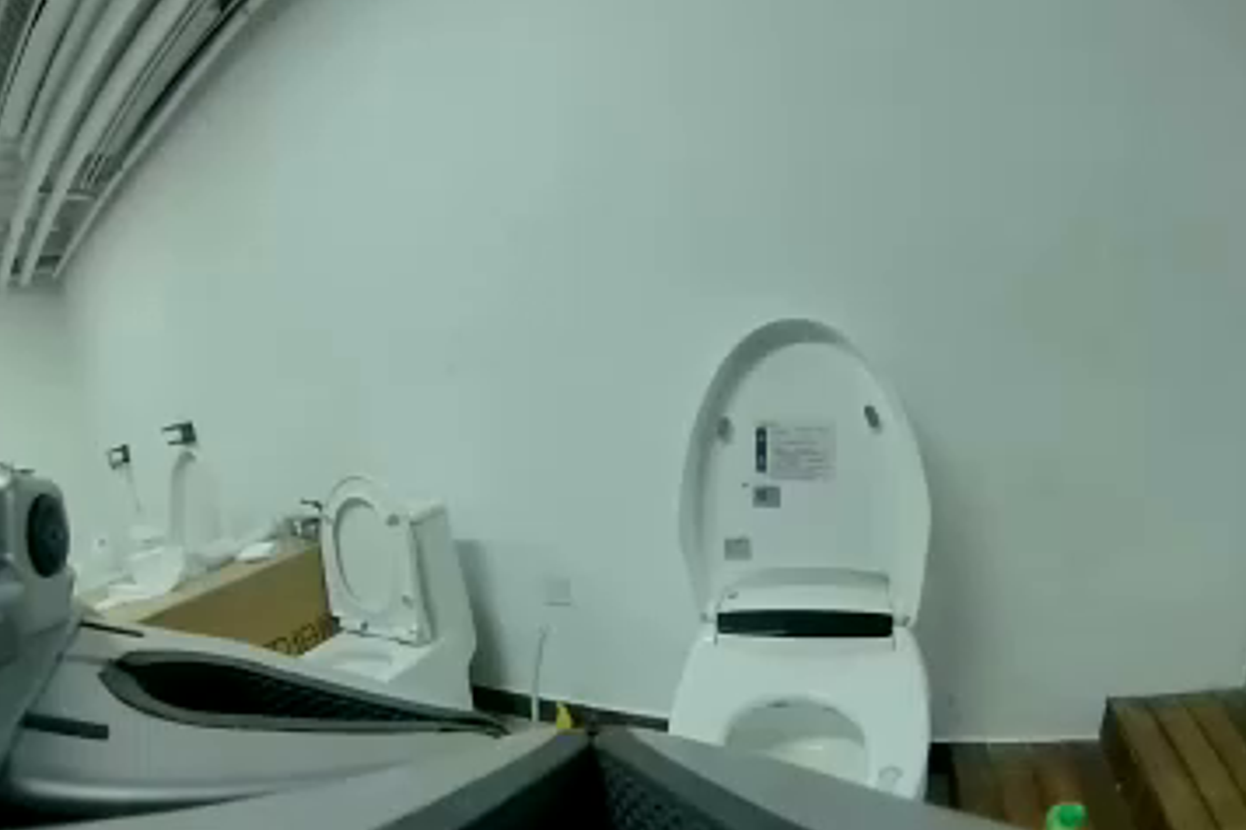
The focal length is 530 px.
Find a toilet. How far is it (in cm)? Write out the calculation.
Pixel: (803, 471)
Edges: (685, 550), (923, 562)
Size in the image = sqrt((923 - 685)**2 + (562 - 550)**2) = 238 px
Physical size ~ 43.7 cm
Distance from the camera = focal length * physical size / size in the image = 530 * 43.7 / 238 = 97.3 cm
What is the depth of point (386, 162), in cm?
128.6
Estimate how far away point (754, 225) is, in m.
0.961
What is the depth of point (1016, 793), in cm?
80.8
